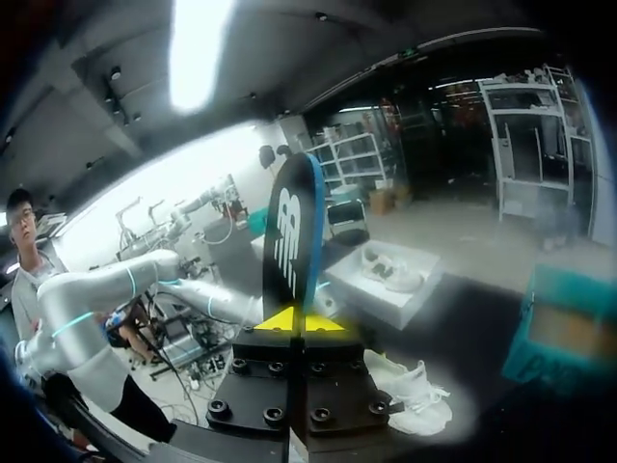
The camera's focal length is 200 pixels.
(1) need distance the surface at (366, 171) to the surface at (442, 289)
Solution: 11.7 ft
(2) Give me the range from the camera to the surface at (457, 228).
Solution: 6.8 ft
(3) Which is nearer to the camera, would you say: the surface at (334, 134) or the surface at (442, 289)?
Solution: the surface at (442, 289)
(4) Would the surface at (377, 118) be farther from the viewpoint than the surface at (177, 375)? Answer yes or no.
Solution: yes
